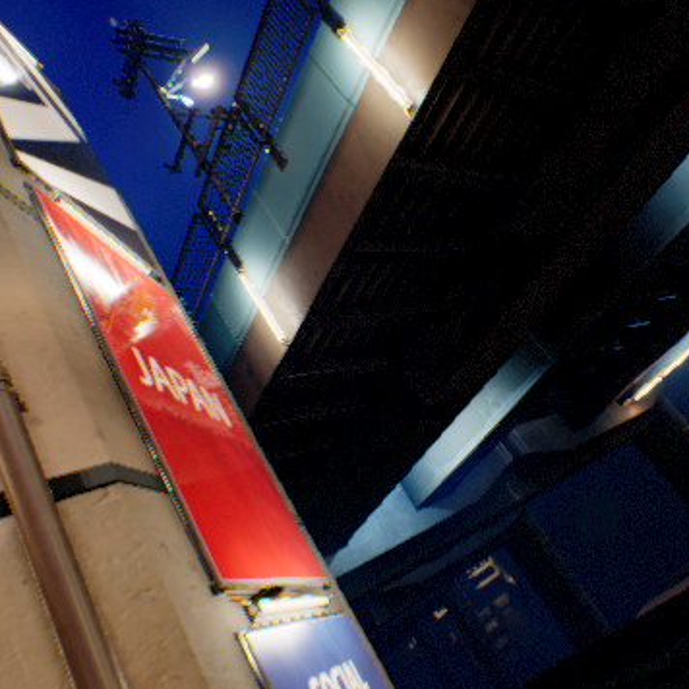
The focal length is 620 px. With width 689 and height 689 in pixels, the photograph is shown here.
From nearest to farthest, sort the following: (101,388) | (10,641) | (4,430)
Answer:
(10,641)
(4,430)
(101,388)

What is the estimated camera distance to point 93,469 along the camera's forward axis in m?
4.39

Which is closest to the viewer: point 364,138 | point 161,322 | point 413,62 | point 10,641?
point 10,641

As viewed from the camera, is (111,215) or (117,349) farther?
(111,215)

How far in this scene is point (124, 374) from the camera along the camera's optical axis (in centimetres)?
547

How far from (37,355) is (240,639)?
2.46 m

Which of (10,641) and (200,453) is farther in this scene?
(200,453)

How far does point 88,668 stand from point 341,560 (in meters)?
18.1

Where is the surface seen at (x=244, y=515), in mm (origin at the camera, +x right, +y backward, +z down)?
(-853, -5881, 1553)

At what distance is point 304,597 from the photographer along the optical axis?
20.2ft

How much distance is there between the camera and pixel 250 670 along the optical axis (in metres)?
4.32

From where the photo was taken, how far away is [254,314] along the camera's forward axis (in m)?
12.6

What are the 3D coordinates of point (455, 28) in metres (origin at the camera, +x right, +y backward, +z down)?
(1.47, -7.75, -4.08)

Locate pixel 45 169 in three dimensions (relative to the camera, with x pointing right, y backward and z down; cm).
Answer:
(-316, -720, -191)

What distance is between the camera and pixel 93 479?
4347mm

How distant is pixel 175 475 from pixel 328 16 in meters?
7.56

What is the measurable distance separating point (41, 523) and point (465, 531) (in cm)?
2342

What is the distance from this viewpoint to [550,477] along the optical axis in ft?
96.0

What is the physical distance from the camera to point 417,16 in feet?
26.9

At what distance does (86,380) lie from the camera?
4924 millimetres

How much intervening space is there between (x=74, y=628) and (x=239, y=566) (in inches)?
69.1

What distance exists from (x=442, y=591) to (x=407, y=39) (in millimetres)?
63151
